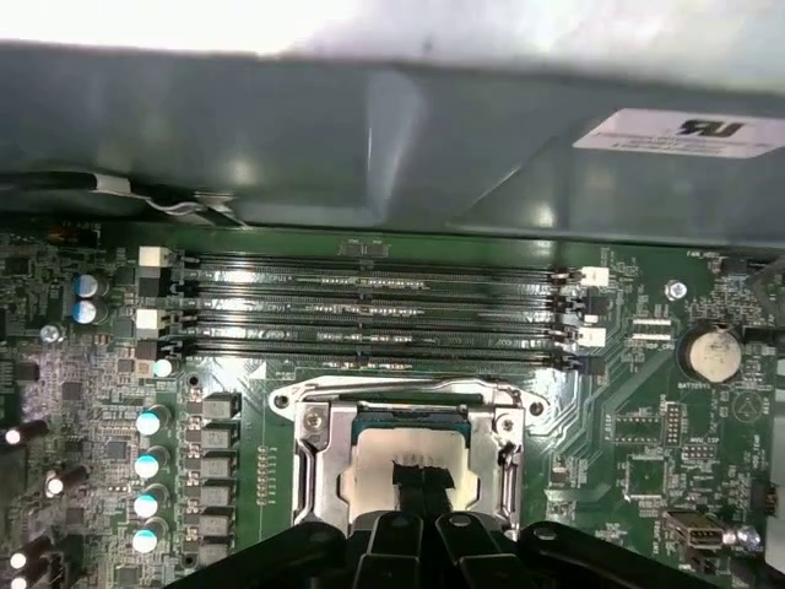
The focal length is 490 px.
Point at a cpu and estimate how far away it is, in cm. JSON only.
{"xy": [379, 463], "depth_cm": 17.4}
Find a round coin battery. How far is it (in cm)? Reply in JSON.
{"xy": [712, 354], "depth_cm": 18.2}
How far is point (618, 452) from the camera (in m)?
0.187
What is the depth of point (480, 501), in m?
0.177
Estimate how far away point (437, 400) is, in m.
0.179
